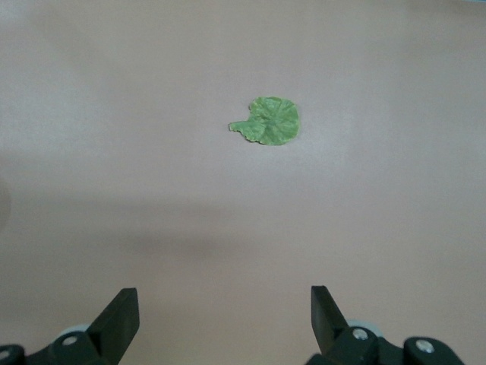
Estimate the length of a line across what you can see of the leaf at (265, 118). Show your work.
True size: about 10.1 cm
Endpoints: (261, 143), (270, 96)
Apparent size = sqrt((270 - 261)^2 + (143 - 96)^2) = 48 px
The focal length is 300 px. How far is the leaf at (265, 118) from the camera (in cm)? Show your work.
Distance from the camera = focal length * true size / apparent size = 300 * 10.1 / 48 = 63.1 cm
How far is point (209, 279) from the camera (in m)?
0.651
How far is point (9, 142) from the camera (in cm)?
64.1
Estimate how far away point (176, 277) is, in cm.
65.1
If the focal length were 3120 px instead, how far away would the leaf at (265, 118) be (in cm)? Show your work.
Distance from the camera = focal length * true size / apparent size = 3120 * 10.1 / 48 = 656.5 cm
